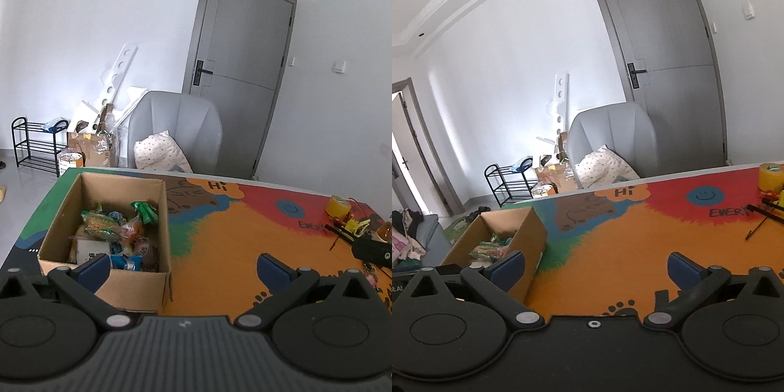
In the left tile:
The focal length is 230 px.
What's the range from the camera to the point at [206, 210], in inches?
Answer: Approximately 20.9 inches.
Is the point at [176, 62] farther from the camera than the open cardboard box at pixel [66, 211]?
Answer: Yes.
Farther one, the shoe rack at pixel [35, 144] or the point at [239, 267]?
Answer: The shoe rack at pixel [35, 144] is the more distant one.
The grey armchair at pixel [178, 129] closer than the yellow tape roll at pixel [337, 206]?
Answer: No.
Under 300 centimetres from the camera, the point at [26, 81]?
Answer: Yes.
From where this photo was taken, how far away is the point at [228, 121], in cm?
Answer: That's 204.0 centimetres.
